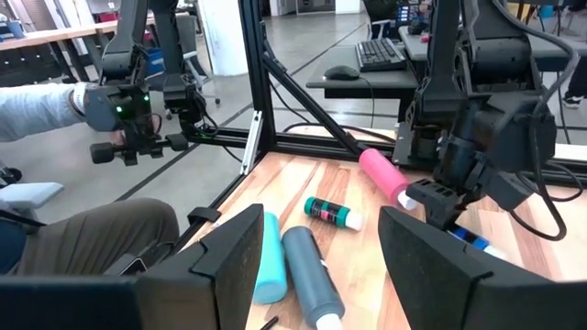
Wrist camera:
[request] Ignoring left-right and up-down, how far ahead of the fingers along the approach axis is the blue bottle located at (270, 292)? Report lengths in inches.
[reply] 8.0
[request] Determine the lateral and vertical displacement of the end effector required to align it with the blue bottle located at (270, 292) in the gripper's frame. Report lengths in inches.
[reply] 1.6 to the left and 9.0 down
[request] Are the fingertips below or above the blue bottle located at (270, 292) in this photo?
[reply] above
